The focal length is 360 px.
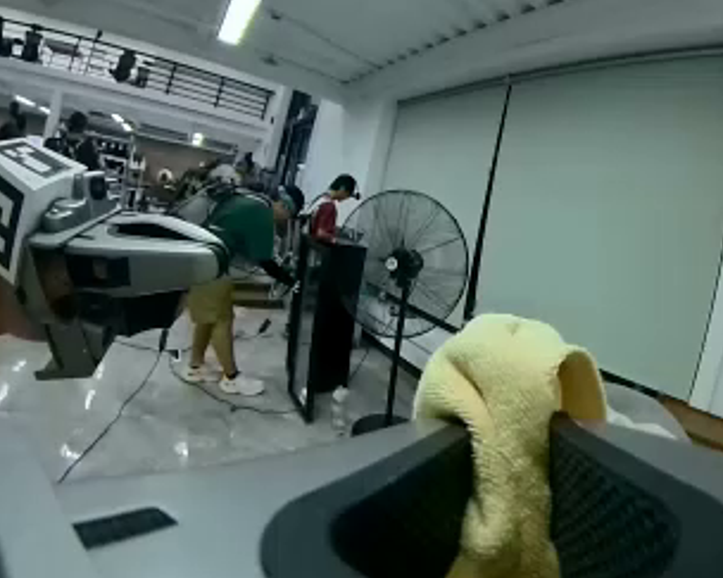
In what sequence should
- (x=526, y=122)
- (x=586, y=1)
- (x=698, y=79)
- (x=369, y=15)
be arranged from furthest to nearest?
1. (x=369, y=15)
2. (x=526, y=122)
3. (x=586, y=1)
4. (x=698, y=79)

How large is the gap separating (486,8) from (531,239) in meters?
1.812

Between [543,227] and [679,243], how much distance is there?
943 millimetres

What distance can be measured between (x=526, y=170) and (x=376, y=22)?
6.452ft

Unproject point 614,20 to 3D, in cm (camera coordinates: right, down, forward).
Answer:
(133.2, -160.7, 138.2)

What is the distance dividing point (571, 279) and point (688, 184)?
2.991 feet

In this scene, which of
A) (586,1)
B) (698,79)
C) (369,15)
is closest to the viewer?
(698,79)

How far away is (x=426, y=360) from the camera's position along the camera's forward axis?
2.918m

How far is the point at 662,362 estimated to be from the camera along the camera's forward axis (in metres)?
1.391

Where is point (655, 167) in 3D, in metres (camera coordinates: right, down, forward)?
(1.542, -0.661, 1.420)

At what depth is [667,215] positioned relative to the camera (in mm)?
1368

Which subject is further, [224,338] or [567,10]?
[224,338]

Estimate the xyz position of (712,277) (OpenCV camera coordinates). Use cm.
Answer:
(161.9, -1.0, 115.3)

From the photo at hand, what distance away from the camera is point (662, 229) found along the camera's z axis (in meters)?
1.393

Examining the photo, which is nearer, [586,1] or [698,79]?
[698,79]

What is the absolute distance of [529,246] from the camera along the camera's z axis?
2256mm

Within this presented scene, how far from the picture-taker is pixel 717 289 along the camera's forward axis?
109.0 cm

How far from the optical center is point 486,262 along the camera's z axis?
2636mm

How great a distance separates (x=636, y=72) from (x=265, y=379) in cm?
327.3

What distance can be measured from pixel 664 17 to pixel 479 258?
211.1 centimetres

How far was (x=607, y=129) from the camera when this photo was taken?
5.559 feet

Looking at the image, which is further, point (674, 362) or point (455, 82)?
point (455, 82)

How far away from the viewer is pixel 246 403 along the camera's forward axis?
2.421 metres
